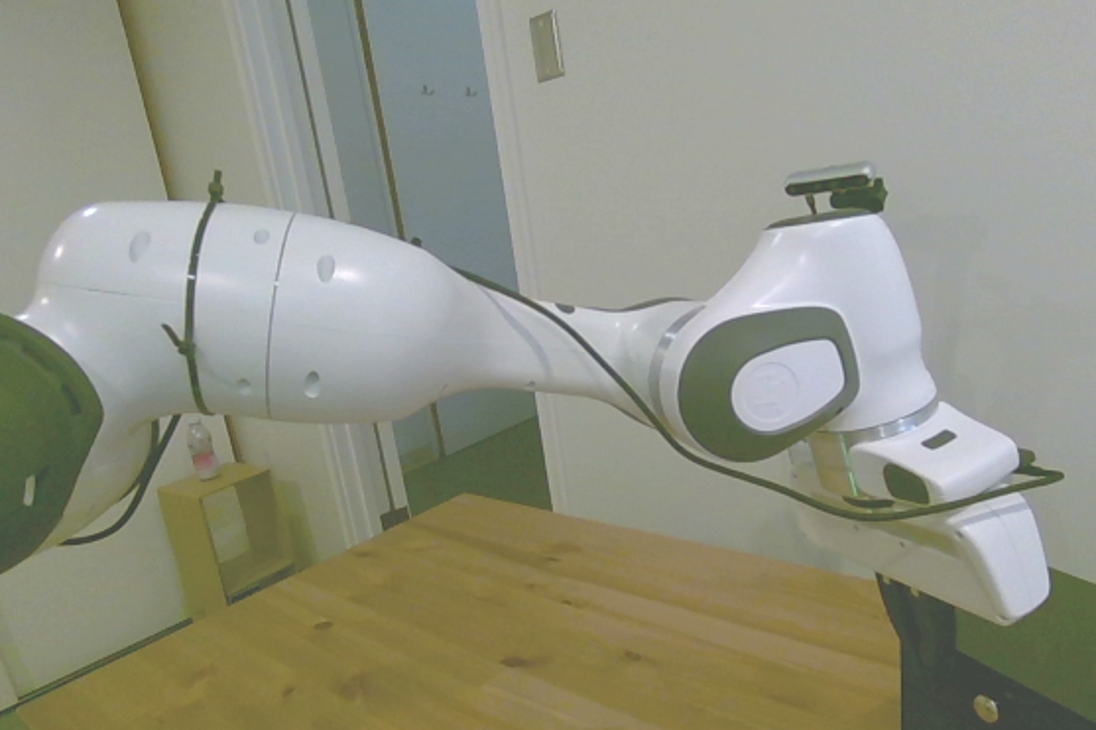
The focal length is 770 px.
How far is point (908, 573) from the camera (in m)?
0.51
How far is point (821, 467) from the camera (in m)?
0.51
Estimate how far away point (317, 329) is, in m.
0.36
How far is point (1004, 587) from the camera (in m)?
0.43
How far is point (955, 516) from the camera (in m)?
0.44
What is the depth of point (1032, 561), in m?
0.44
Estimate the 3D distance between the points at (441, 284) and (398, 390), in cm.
6.2
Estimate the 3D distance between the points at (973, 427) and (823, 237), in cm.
14.7
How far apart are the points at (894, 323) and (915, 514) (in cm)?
11.5
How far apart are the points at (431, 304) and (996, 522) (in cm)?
33.2
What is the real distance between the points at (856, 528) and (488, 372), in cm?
28.0
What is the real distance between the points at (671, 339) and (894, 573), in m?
0.23
